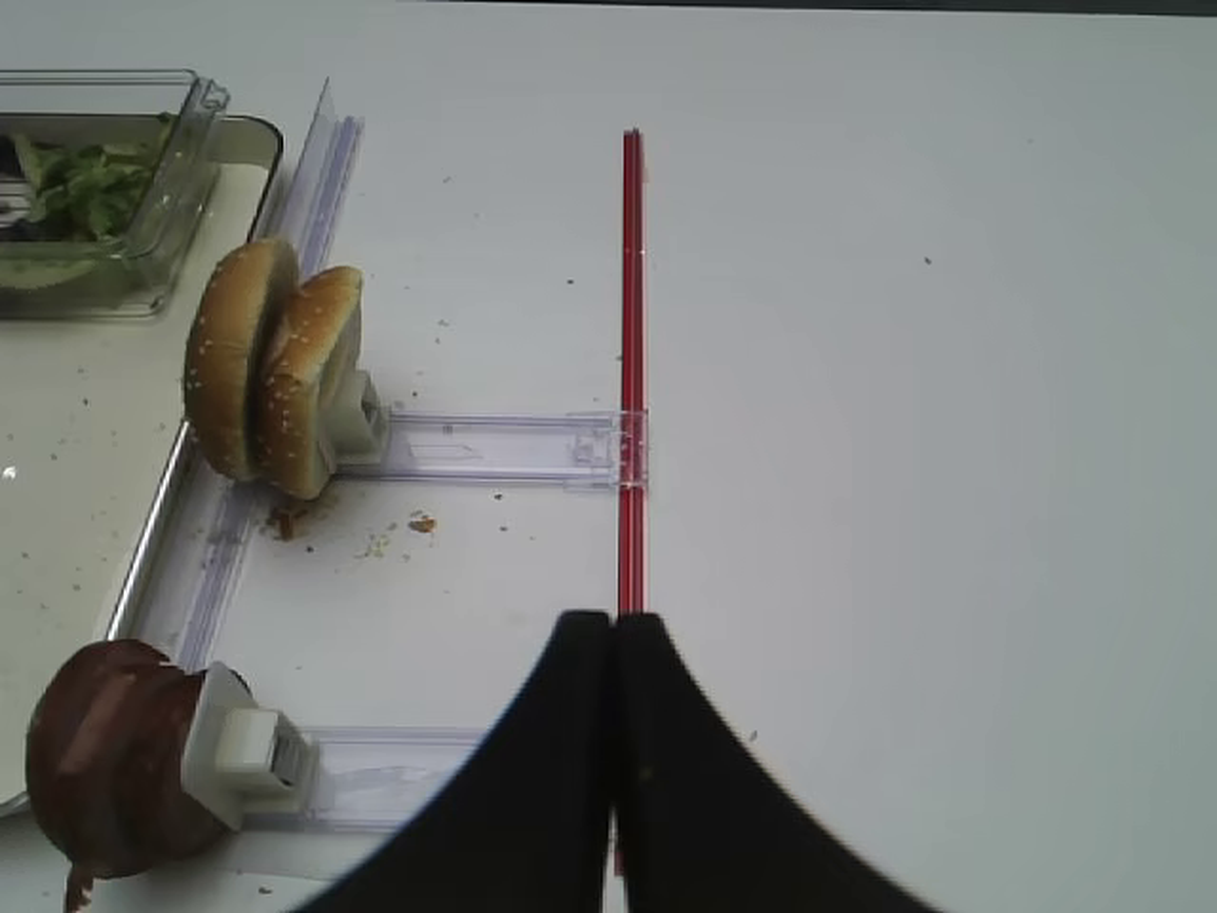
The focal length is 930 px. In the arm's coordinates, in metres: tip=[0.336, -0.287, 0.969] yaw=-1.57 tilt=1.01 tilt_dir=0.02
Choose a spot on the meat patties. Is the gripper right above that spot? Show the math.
Meat patties: at (107, 780)
Spot straight below the gripper: below the image
Gap right in the image ≈ -0.139 m
Gap up in the image ≈ 0.028 m
Image right, in the arm's axes = (cos(yaw), sin(yaw)) = (cos(-1.57), sin(-1.57)) = (0.001, -1.000)
Image up, in the arm's axes = (-sin(yaw), cos(yaw)) = (1.000, 0.001)
Move = gap right × image right + gap up × image up = -0.139 × (0.001, -1.000) + 0.028 × (1.000, 0.001) = (0.028, 0.139) m
Goal = tip + move = (0.336, -0.287) + (0.028, 0.139) = (0.364, -0.148) m
Distance to move = √(0.028² + 0.139²) = 0.142 m
Lined up (within 0.02 m)? 0.142 ≥ 0.02, so no
